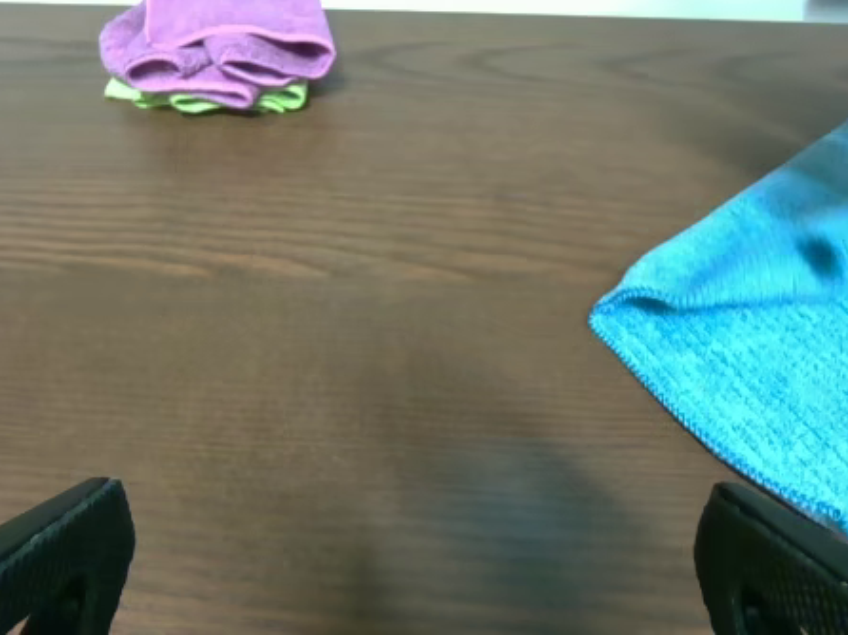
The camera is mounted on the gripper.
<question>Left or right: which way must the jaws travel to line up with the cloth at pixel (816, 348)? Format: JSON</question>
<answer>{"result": "right"}</answer>
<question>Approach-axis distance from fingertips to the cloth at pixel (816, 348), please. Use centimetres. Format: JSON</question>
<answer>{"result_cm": 18.0}</answer>
